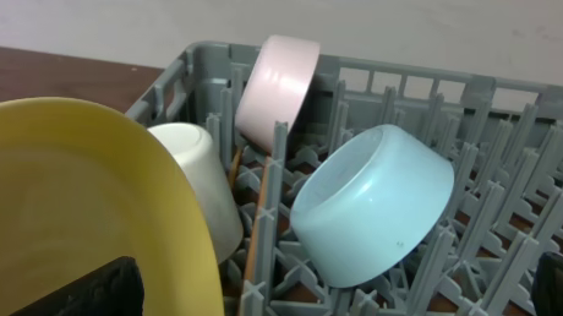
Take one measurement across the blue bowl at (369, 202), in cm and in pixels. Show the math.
True span ≈ 10.4 cm
Edges: (310, 259), (430, 148)
Apparent span = √((430 − 310)² + (259 − 148)²) = 163 px
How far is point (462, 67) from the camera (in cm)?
60.7
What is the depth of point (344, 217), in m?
0.228
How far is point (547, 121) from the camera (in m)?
0.500
